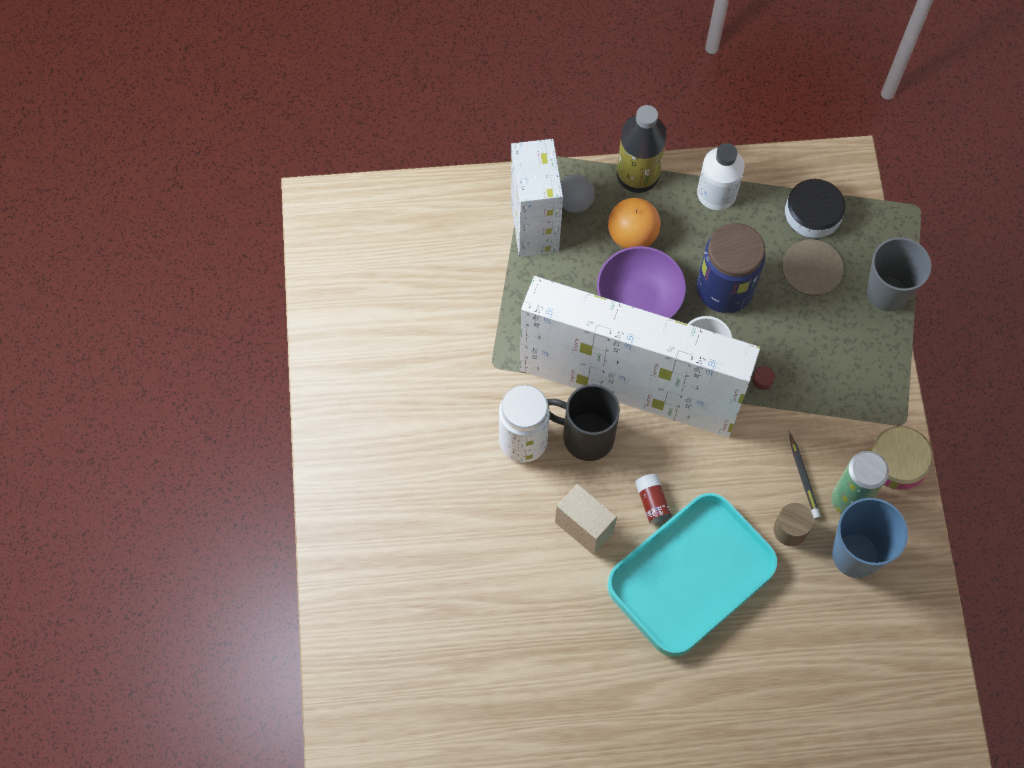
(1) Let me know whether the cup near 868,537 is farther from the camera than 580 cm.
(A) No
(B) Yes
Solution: A
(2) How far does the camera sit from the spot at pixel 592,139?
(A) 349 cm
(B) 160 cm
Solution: A
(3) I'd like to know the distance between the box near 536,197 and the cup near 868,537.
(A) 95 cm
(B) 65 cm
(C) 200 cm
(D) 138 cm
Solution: B
